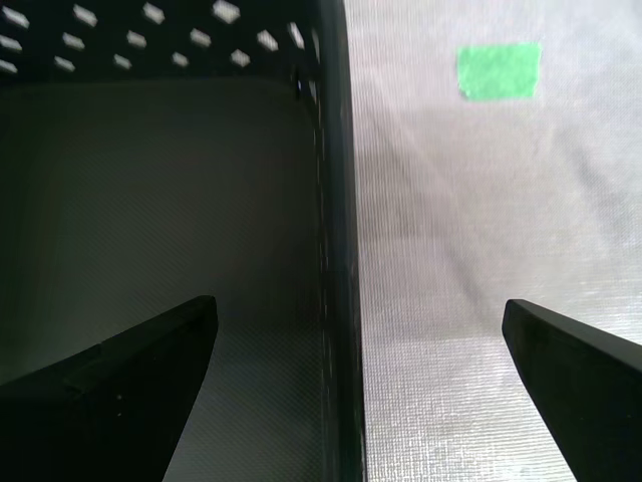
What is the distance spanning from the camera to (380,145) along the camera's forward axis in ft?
0.440

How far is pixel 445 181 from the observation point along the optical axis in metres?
0.133

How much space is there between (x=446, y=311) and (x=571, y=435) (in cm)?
5.3

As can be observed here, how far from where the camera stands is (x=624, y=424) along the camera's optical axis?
0.225ft

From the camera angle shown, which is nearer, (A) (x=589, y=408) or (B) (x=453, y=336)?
(A) (x=589, y=408)

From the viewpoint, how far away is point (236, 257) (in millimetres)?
129

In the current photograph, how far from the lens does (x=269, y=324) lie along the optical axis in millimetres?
127

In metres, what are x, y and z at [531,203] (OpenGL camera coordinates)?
(0.069, 0.014, -0.133)

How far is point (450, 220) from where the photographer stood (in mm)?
132

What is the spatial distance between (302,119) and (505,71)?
74 mm

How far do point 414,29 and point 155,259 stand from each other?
0.394 ft

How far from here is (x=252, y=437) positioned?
123mm

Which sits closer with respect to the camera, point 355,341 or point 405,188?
point 355,341

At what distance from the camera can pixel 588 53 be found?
5.42 inches

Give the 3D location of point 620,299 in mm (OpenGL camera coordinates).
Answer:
(98, -19, -130)

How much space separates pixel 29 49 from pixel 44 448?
0.120 metres

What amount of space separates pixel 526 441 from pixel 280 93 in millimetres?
141

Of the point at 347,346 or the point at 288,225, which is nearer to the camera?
the point at 347,346

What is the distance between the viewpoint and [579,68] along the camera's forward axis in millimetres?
137

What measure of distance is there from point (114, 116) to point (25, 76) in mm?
30

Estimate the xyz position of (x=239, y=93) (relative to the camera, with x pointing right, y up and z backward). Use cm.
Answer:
(-3.0, 5.1, -13.3)
